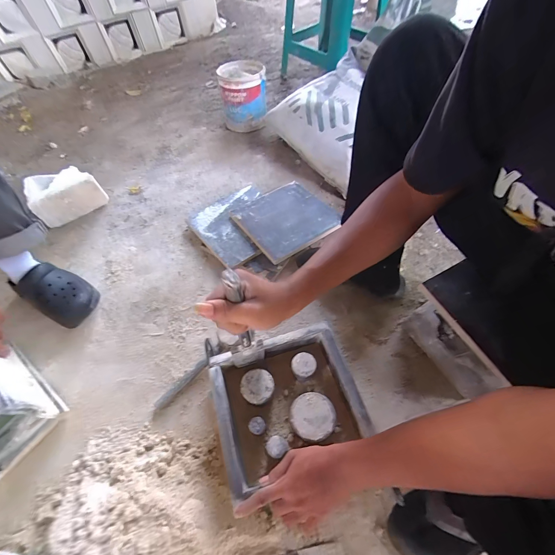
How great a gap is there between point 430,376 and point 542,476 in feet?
1.447

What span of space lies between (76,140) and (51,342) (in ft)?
3.060

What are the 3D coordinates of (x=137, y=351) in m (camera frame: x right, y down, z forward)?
(-0.330, 0.175, 0.649)

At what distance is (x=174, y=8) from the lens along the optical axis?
1.626m

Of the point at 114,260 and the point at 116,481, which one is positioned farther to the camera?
the point at 114,260

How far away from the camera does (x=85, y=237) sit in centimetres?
83.6

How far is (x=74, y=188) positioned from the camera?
32.34 inches

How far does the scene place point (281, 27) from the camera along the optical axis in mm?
1791

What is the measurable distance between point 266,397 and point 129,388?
33.1cm

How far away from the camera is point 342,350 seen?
0.640 meters

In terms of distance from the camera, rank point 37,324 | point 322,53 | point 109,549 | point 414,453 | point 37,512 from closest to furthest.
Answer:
point 414,453 → point 109,549 → point 37,512 → point 37,324 → point 322,53

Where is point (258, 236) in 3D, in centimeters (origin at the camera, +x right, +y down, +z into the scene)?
(-5.5, -11.1, 76.9)

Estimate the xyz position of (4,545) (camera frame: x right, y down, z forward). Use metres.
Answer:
(-0.469, 0.460, 0.461)

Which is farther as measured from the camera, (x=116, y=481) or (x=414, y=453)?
(x=116, y=481)

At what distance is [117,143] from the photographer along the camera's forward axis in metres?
1.072

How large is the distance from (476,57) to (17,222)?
2.497 feet

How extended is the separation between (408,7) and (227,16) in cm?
164.2

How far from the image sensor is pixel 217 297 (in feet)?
1.009

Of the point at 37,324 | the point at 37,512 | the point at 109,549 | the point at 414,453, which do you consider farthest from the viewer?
the point at 37,324

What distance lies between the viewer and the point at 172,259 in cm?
78.4

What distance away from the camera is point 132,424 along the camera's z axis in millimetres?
566

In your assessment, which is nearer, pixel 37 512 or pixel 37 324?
pixel 37 512

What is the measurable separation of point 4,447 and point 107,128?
1.174 meters
